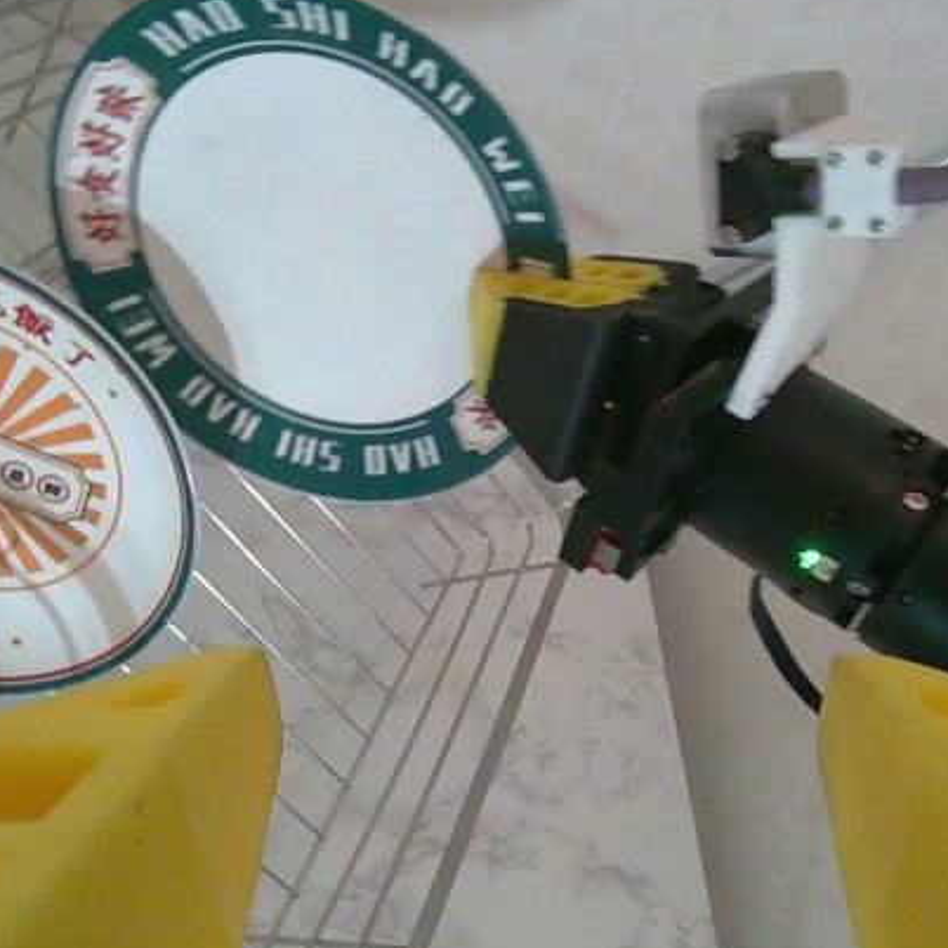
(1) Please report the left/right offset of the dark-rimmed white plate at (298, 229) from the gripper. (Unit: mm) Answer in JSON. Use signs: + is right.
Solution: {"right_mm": -87}
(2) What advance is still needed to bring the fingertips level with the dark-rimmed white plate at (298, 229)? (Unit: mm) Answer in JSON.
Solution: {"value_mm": 232}
